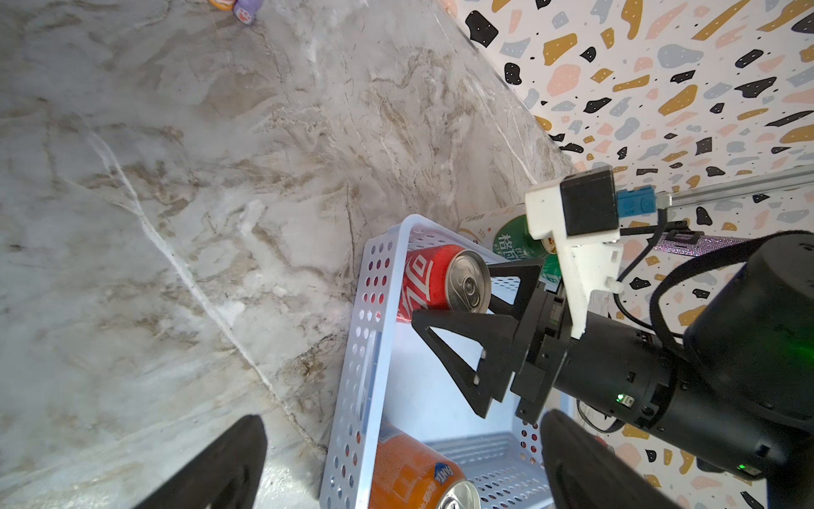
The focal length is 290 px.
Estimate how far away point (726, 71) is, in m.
0.431
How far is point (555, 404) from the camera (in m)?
0.404
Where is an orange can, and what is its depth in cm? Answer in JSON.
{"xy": [413, 476], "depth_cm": 21.1}
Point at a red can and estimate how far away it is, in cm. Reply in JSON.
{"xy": [440, 281], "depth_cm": 20.9}
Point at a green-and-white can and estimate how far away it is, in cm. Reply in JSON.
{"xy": [511, 238], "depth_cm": 31.9}
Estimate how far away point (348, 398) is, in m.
0.248
